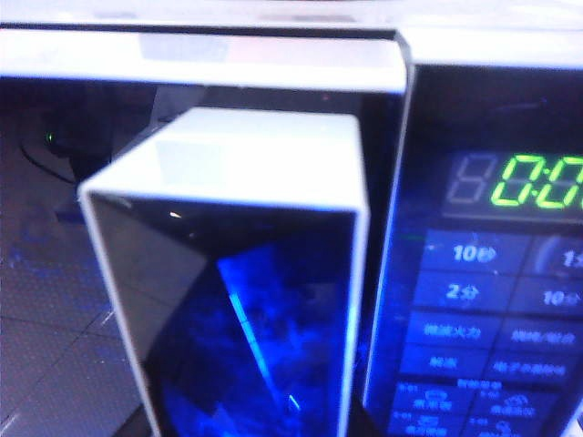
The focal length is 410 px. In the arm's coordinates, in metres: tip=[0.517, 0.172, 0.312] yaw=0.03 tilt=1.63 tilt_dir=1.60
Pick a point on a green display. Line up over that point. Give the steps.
Green display: at (536, 183)
Going straight down, the gripper lands at: (258, 378)
Gap right in the picture: about 0.070 m
Gap up in the picture: about 0.031 m
Picture right, in the arm's axes = (cos(yaw), sin(yaw)) = (cos(0.03), sin(0.03)) = (1.000, 0.030)
Picture up, in the arm's axes = (-sin(yaw), cos(yaw)) = (-0.030, 1.000)
Move = gap right * picture right + gap up * picture up = 0.070 * (1.000, 0.030) + 0.031 * (-0.030, 1.000) = (0.069, 0.033) m
New position = tip + move = (0.517, 0.172) + (0.069, 0.033) = (0.586, 0.205) m
Distance to move = sqrt(0.069^2 + 0.033^2) = 0.076 m
Lined up already (within 0.02 m)? 0.076 >= 0.02, so no
